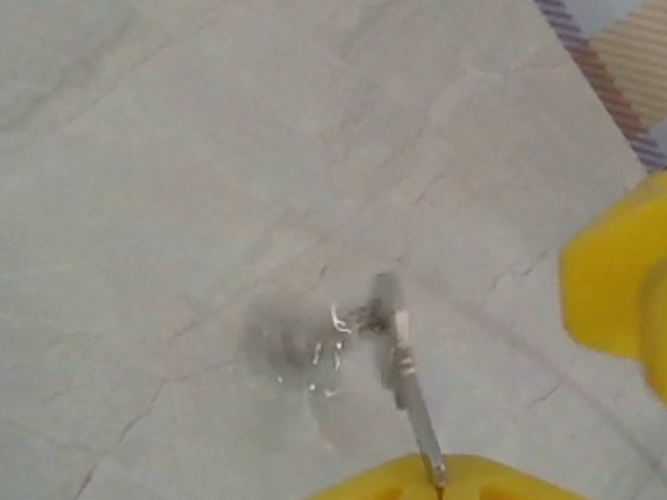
the depth at point column 474, row 424 in metres? Digits only.

0.41

what depth is point column 478, row 208 at
Give it in metres. Digits only.

0.47

For point column 167, row 328 and point column 336, row 167, which is farther from the camera?

point column 336, row 167

Estimate depth: point column 462, row 247. Give it in metres. Digits only.

0.45

Give the depth of point column 328, row 159 relative to the camera. Give it in metres. Digits only.

0.42

0.35 m — is point column 495, row 103 closer than that to the camera? (yes/no)

No

